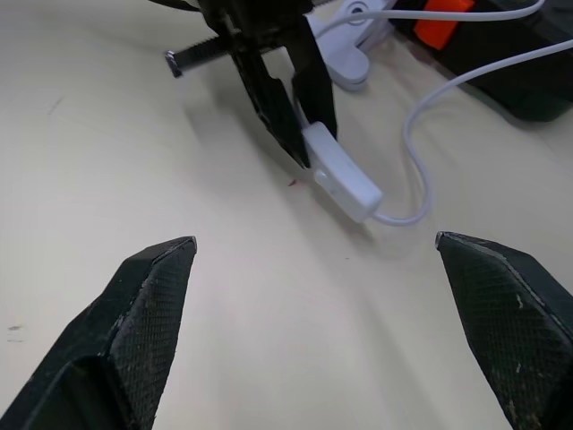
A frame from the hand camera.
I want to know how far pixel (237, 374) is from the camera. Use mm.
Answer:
Maybe 155 mm.
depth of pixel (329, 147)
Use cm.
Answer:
Maybe 18.4 cm.
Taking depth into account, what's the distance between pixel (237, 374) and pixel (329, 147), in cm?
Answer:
Straight line: 11.8 cm.
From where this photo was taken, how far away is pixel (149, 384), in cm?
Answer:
Pixel (149, 384) sits about 7.0 cm away.
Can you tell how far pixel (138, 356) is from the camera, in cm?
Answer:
6.5 cm from the camera.
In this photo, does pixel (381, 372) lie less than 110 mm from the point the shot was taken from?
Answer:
no
